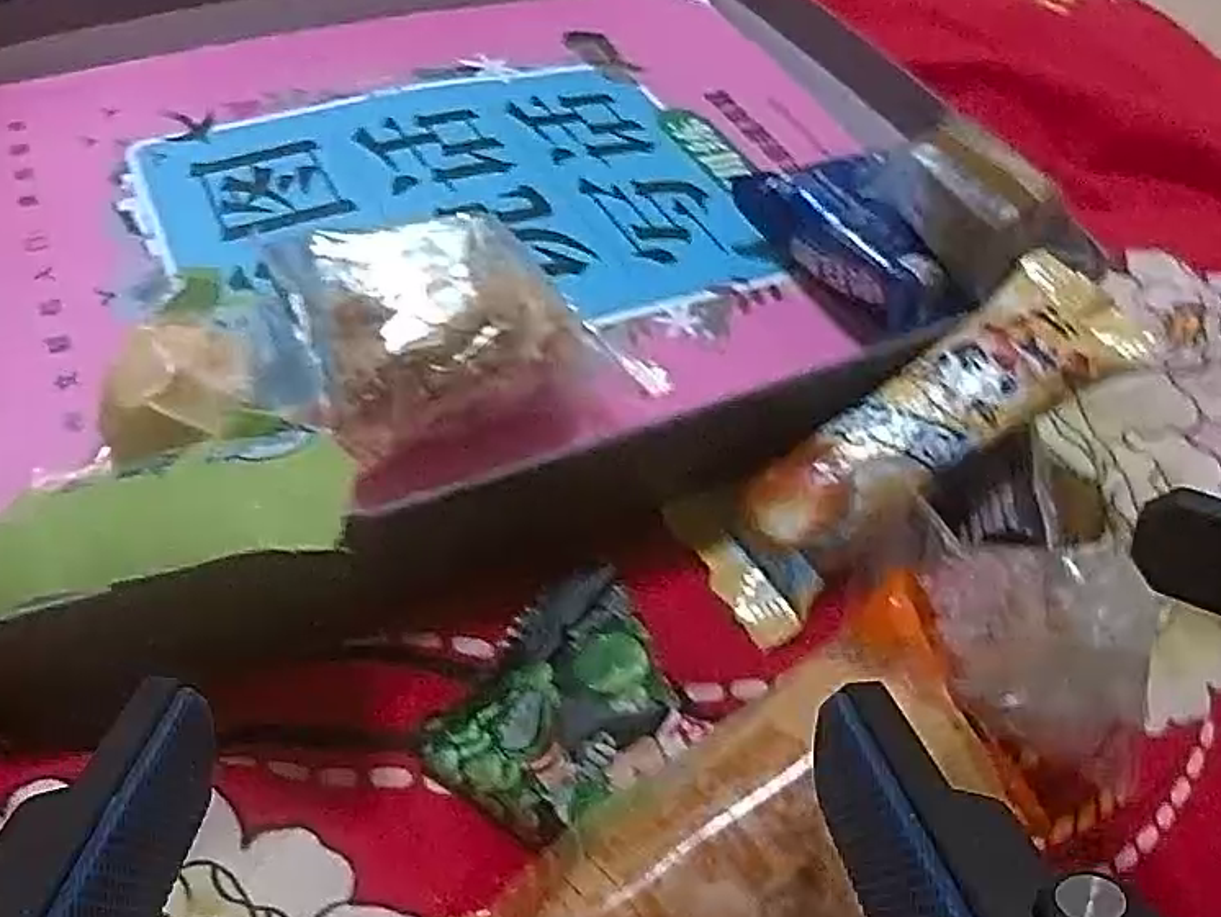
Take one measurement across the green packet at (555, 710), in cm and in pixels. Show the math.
Actual size ≈ 4.2 cm
Edges: (445, 785), (650, 647)
Apparent size = sqrt((650 - 445)^2 + (785 - 647)^2) = 247 px
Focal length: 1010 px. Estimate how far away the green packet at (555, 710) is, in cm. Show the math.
Distance from the camera = focal length * actual size / apparent size = 1010 * 4.2 / 247 = 17.2 cm
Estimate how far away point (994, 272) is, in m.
0.232
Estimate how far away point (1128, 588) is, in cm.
16.9
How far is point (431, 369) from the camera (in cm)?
19.7
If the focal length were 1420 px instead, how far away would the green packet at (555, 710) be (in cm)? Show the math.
Distance from the camera = focal length * actual size / apparent size = 1420 * 4.2 / 247 = 24.1 cm
